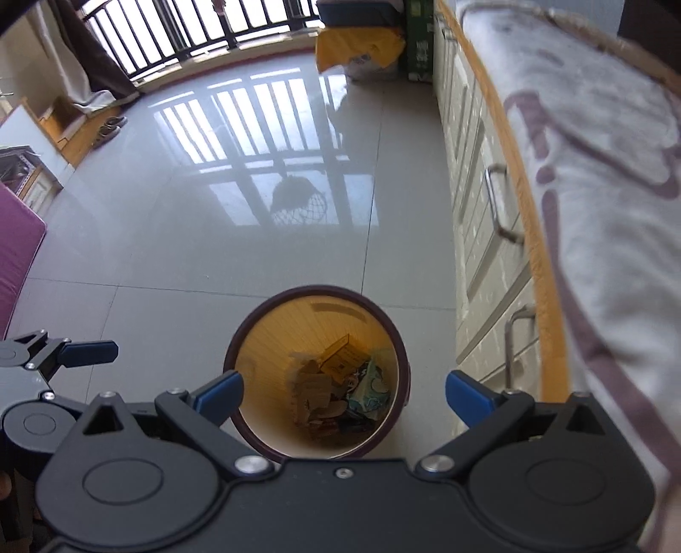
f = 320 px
- As seen in the photo, which lies farther from the camera: pixel <611, 240> or pixel <293, 370>?
- Pixel <293, 370>
- How much distance separates the camera from pixel <556, 349>?
- Approx. 0.127 meters
- How far is pixel <556, 349> from pixel <153, 87>?
- Approx. 2.550 meters
- How far is pixel <153, 87> from me, looking through this camera?
- Approx. 1.561 meters
- distance from pixel <499, 523> to pixel <280, 335>?
- Approx. 0.482 meters
- Where along the depth axis is pixel <280, 335>, counting from the camera?
- Approx. 0.499 meters
- Please tell me the depth of pixel <193, 360> as seen from the camera.
- Approx. 0.706 meters
- How far do you reckon pixel <193, 360> is from pixel <293, 370>?
- Approx. 0.317 meters
